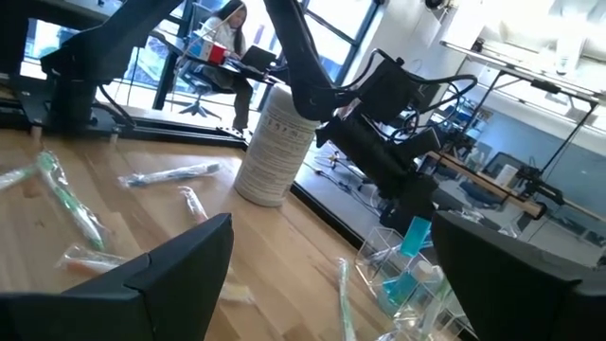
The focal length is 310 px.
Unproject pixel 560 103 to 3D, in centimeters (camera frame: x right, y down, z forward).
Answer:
(293.8, -77.7, 355.0)

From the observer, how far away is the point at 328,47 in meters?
4.790

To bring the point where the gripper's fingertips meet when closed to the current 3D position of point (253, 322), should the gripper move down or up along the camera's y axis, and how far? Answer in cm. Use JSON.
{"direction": "down", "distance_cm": 15.1}

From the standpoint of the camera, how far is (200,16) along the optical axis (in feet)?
9.970

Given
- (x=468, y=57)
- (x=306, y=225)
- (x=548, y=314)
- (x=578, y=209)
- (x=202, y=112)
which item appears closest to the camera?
(x=548, y=314)

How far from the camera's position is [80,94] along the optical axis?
49.7 cm

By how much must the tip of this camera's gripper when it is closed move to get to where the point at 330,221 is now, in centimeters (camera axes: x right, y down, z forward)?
(3.5, 8.7, 52.5)

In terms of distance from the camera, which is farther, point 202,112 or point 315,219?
point 202,112

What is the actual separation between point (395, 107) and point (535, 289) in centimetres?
35.4

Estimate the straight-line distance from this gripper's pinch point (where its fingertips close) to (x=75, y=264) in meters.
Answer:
0.327

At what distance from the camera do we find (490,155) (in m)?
3.531

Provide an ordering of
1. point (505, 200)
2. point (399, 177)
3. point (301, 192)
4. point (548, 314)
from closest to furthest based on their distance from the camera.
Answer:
point (548, 314), point (399, 177), point (301, 192), point (505, 200)

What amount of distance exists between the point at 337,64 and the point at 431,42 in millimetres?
1688

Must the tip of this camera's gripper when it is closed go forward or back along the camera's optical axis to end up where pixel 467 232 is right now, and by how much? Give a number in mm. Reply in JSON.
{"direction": "back", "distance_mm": 22}

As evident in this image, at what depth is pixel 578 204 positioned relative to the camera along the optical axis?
358.2 centimetres

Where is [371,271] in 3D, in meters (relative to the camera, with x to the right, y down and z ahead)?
(0.111, 0.179, 0.543)

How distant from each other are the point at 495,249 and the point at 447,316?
1.496 ft

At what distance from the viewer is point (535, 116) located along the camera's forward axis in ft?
12.108

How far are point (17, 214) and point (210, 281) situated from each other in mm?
379

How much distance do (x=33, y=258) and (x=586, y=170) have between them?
185.46 inches

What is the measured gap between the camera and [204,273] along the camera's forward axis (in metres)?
0.083

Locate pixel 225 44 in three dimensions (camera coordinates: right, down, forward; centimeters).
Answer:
(-79.5, -119.9, 292.8)

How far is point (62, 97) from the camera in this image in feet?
1.613

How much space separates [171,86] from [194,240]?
286.5cm

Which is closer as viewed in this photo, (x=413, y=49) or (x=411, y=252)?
(x=411, y=252)

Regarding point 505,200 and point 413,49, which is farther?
point 413,49

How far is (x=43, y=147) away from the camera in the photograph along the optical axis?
1.487 feet
